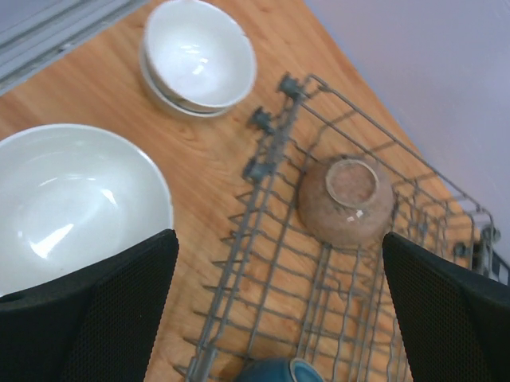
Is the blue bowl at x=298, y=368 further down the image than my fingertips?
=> Yes.
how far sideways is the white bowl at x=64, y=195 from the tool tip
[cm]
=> Maybe 20.6 centimeters to the left.
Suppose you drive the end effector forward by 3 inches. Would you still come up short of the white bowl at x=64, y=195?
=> yes
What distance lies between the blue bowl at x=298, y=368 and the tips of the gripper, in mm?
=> It's 259 millimeters.
